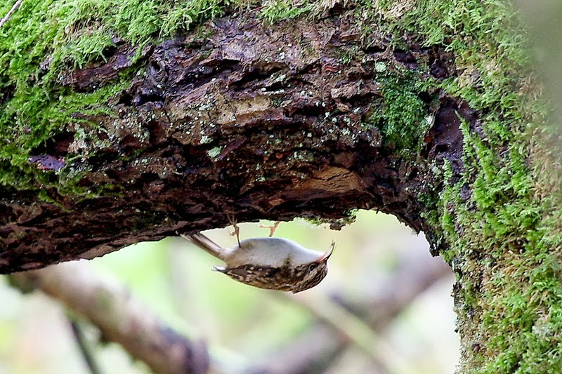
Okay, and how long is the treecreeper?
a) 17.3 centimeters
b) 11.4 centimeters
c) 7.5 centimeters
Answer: b)
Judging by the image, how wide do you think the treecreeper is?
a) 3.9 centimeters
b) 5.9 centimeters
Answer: a)
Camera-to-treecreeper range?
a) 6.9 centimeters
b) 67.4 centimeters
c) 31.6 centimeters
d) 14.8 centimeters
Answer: b)
